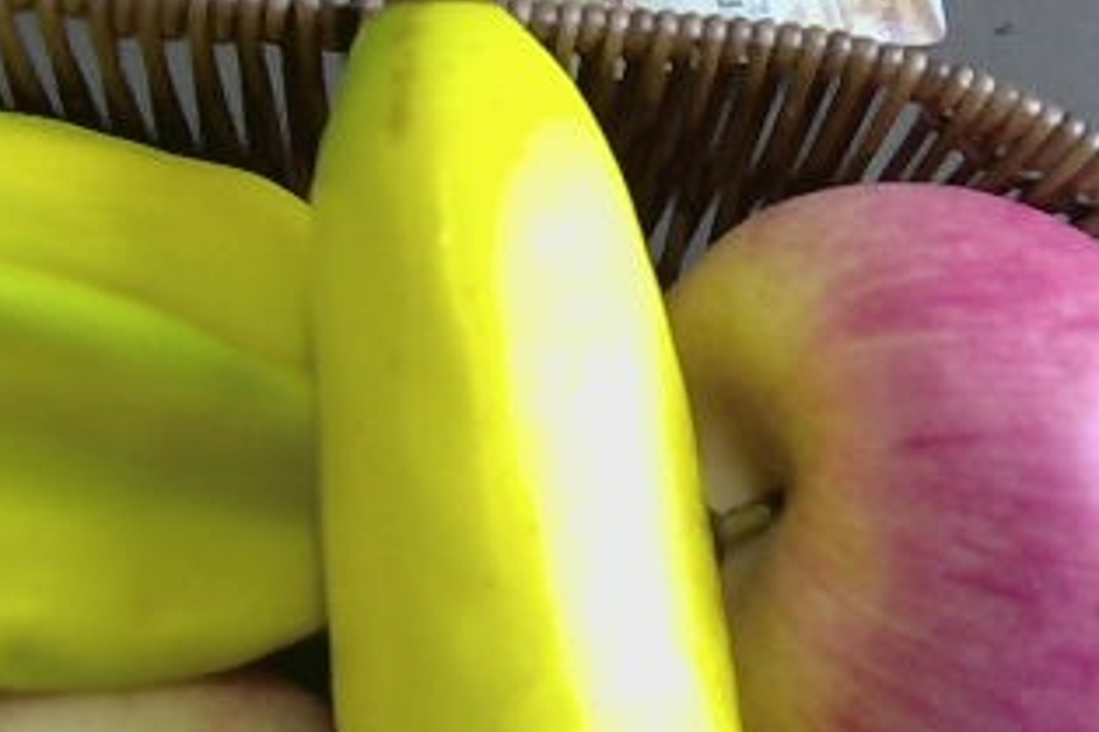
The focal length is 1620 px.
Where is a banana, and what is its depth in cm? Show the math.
Location: (526, 604)
Opposite edges: (327, 577), (708, 549)
Size in the image = sqrt((708 - 327)**2 + (577 - 549)**2) = 382 px
Actual size ~ 3.9 cm
Distance = focal length * actual size / size in the image = 1620 * 3.9 / 382 = 16.5 cm
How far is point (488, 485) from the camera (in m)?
0.155
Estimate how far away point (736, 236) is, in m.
0.199
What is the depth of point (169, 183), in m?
0.196
